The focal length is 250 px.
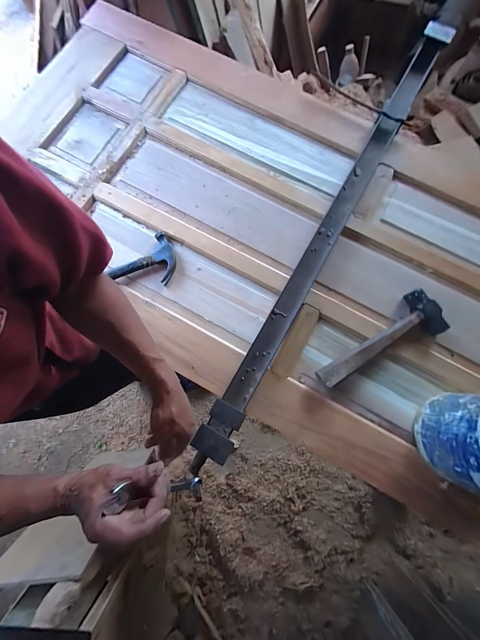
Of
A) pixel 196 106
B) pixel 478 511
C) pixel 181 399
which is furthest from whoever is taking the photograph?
pixel 196 106

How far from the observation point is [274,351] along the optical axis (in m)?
0.527

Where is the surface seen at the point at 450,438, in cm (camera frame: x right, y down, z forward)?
(37.3, 21.0, 43.6)

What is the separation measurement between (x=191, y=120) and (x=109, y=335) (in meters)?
0.652

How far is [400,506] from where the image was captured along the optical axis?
1151 millimetres

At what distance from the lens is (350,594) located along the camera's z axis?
103.6 cm

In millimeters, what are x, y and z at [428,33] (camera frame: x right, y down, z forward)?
(501, -762, 655)

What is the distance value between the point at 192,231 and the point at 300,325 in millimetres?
344

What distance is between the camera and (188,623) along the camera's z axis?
1.007m

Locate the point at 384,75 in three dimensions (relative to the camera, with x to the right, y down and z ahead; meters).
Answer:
(0.776, -1.311, 1.319)

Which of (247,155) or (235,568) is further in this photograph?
(235,568)

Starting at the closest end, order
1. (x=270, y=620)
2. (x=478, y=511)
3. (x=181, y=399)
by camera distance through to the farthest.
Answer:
(x=181, y=399) < (x=478, y=511) < (x=270, y=620)

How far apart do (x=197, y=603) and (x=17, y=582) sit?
773 millimetres

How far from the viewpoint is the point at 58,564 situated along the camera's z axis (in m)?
0.627

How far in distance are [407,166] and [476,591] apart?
1698mm

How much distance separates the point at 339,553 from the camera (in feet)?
3.544

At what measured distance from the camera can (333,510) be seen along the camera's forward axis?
3.632ft

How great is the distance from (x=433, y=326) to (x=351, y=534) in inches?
42.85

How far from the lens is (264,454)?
1148 mm

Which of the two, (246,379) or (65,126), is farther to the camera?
(65,126)

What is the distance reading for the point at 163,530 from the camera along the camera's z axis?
930mm

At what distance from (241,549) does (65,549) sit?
712mm
